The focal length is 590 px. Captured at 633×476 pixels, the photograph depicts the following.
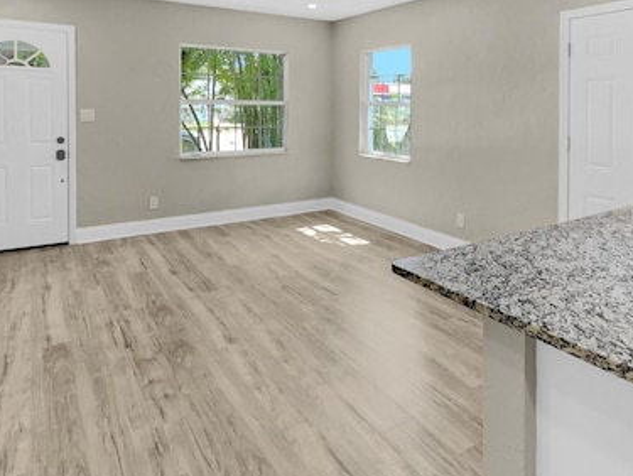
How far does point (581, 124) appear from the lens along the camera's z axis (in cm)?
451

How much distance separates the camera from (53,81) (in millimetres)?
5671

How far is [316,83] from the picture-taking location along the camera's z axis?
7.59 m

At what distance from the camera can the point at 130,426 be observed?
2.46 m

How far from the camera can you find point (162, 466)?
2161 millimetres

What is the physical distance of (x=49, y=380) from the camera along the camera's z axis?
289 cm

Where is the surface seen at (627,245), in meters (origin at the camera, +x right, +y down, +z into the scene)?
(0.83, 0.03, 1.64)

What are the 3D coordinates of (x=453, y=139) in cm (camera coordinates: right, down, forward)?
(128, -91, 578)

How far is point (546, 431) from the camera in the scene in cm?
128

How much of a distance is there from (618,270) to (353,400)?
1.60 meters

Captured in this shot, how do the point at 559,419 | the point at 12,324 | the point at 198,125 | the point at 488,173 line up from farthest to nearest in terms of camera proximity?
the point at 198,125 > the point at 488,173 > the point at 12,324 > the point at 559,419

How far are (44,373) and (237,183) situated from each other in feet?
14.2

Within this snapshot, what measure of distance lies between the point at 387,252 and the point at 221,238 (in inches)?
69.0

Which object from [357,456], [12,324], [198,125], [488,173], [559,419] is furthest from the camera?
[198,125]

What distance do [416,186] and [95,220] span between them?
3.33 meters

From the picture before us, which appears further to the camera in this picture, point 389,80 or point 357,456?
point 389,80

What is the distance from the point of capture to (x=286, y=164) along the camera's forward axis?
743cm

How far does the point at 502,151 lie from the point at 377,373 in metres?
2.90

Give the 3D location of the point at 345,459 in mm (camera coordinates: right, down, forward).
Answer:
(111, 864, 2235)

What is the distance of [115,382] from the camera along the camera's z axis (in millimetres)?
2885

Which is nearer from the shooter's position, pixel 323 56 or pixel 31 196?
pixel 31 196

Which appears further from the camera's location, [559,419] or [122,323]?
[122,323]

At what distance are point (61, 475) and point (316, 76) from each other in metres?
6.26
